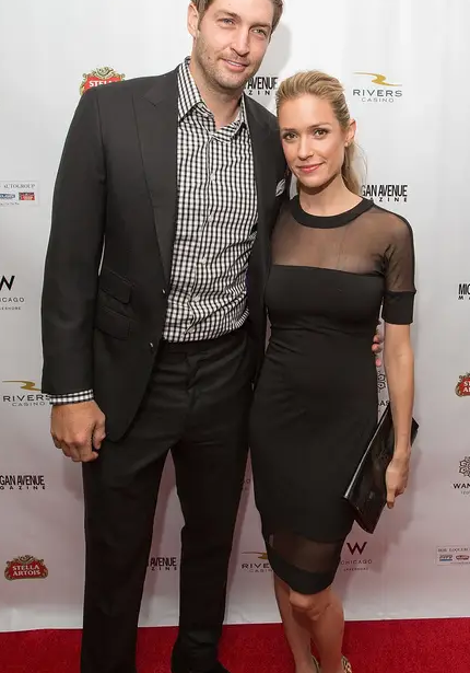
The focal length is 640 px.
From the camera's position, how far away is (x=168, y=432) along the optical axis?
2005 mm

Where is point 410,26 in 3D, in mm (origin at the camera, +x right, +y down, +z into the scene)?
(652, -1144, 2436)

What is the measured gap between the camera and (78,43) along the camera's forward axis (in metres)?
2.40

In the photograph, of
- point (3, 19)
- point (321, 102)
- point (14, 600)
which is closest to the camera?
point (321, 102)

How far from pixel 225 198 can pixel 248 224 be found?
0.37ft

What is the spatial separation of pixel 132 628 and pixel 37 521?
88 centimetres

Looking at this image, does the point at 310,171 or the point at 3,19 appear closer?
the point at 310,171

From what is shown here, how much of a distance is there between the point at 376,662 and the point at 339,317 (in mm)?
1587

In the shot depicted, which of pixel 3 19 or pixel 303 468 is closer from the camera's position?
pixel 303 468

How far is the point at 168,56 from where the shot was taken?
7.93ft

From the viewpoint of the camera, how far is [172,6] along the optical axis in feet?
7.82

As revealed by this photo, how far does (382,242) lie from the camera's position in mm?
1841

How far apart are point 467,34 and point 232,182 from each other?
1224 millimetres

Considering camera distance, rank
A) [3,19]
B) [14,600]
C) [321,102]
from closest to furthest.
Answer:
[321,102]
[3,19]
[14,600]

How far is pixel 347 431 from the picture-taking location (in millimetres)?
1905

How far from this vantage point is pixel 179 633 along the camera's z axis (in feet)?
7.98

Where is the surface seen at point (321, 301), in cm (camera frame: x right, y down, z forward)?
(25, -10, 185)

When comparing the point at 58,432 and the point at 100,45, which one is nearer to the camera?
the point at 58,432

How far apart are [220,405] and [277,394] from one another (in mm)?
202

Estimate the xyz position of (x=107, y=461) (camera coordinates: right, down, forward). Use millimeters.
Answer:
(-393, 386, 1984)

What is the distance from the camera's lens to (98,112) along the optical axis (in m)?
1.79

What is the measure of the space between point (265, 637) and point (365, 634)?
447 mm

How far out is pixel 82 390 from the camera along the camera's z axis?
6.14 ft
